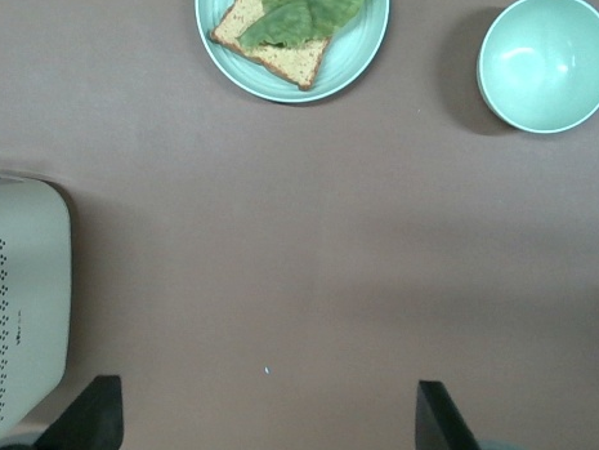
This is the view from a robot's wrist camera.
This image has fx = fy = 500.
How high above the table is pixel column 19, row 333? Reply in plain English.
It's 11.7 centimetres up.

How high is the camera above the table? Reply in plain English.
It's 55.5 centimetres up.

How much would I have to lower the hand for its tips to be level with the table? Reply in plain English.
I'd estimate 39.9 centimetres.

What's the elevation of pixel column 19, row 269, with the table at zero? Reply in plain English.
It's 11.7 centimetres up.

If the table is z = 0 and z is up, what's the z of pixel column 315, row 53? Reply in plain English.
Its height is 2.2 centimetres.

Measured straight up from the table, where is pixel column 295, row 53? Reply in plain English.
Its height is 2.4 centimetres.

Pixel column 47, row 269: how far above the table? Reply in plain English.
It's 6.7 centimetres up.

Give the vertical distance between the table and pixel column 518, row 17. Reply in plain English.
Its height is 3.0 centimetres.

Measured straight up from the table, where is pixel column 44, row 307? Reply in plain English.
It's 7.1 centimetres up.

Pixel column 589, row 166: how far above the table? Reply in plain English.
It's 0.0 centimetres up.

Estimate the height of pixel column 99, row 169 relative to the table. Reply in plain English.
It's 0.0 centimetres up.

